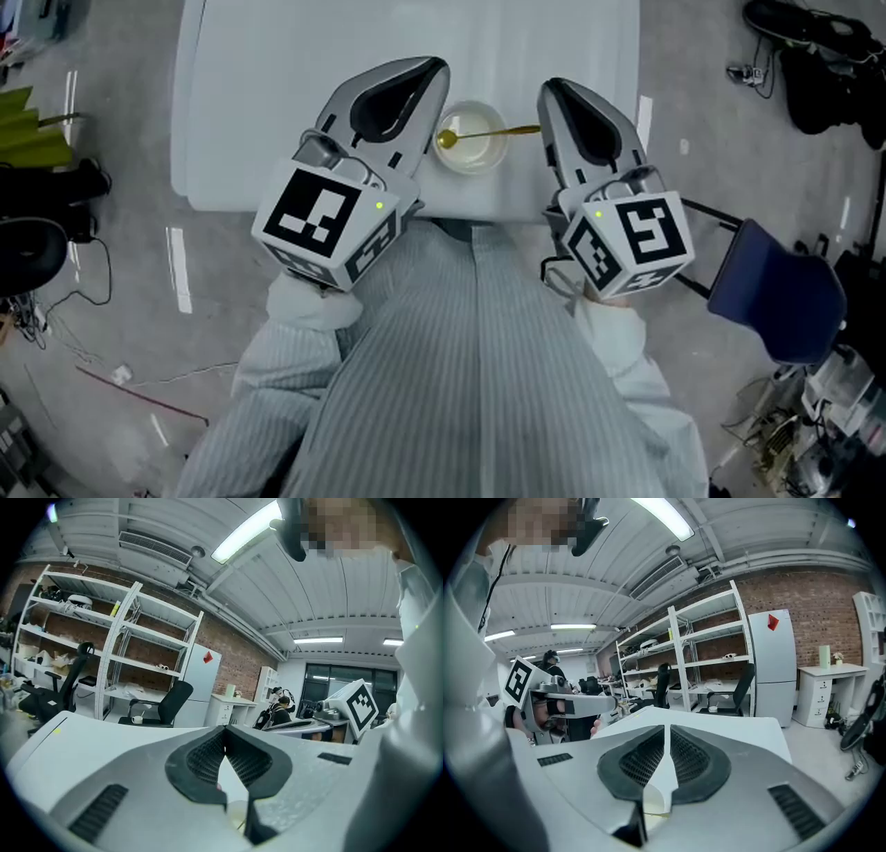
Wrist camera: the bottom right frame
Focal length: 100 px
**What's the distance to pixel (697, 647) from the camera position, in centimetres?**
207.9 centimetres

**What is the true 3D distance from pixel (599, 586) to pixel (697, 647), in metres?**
2.364 metres

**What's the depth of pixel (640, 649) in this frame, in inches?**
88.6 inches

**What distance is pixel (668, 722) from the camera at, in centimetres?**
53.4 centimetres

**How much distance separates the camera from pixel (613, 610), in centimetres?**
267.6 centimetres

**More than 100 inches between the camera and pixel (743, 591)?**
no

